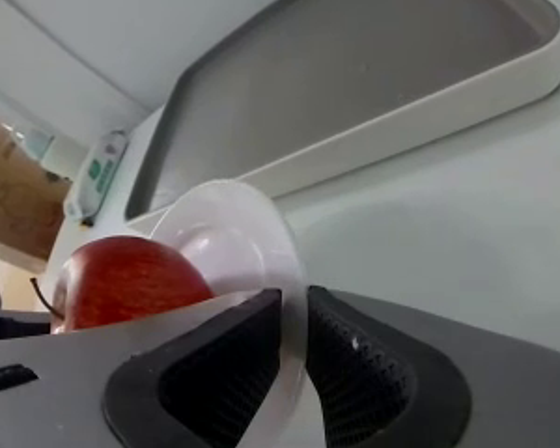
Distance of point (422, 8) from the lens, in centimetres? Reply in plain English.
From the lens, point (422, 8) is about 15.3cm away.

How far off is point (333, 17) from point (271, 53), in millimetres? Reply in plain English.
The distance of point (271, 53) from point (333, 17) is about 76mm.

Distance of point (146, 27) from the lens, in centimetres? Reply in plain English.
Point (146, 27) lies at roughly 43.0cm from the camera.

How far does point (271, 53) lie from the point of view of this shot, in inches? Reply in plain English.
Measured from the camera, point (271, 53) is 10.3in away.

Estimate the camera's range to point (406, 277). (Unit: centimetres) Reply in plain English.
Point (406, 277) lies at roughly 13.1cm from the camera.

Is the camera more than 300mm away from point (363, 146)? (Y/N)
N

